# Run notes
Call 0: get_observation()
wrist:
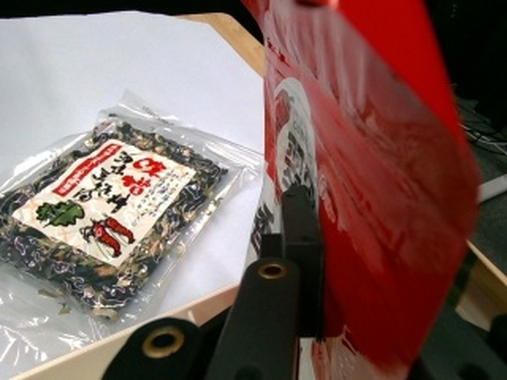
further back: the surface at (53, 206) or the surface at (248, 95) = surface at (248, 95)
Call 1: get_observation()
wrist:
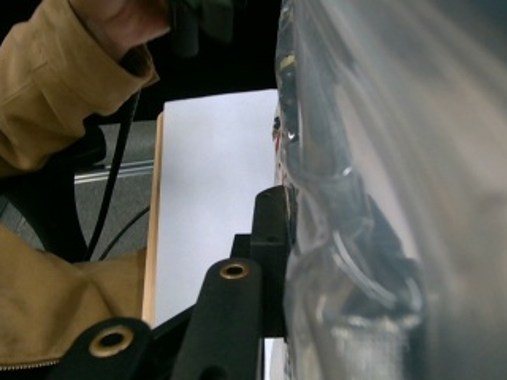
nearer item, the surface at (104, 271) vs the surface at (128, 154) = surface at (104, 271)
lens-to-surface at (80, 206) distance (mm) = 1370
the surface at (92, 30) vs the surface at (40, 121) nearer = surface at (92, 30)
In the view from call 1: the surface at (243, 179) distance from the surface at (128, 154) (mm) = 1239
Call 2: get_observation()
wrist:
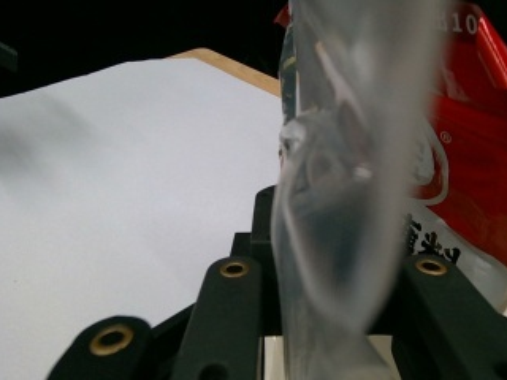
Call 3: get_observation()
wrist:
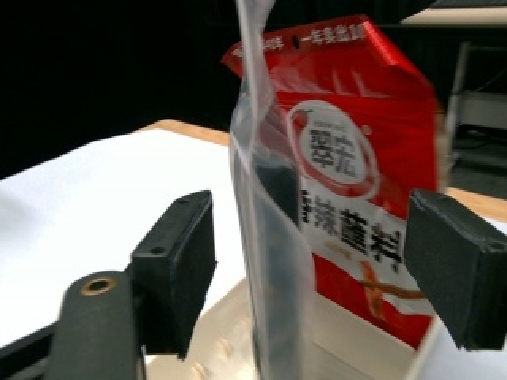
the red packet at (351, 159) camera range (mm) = 194
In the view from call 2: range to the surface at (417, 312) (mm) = 62
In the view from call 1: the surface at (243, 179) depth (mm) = 445
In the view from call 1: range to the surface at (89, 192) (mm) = 1419
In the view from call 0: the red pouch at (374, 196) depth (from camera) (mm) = 56
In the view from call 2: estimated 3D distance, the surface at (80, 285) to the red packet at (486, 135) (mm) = 320
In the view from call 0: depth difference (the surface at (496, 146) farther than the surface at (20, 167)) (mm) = 1257
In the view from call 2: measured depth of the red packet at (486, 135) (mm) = 122
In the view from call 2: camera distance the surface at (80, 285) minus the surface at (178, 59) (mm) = -369
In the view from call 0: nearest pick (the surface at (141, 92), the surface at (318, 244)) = surface at (318, 244)
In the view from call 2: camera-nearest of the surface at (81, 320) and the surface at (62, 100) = surface at (81, 320)
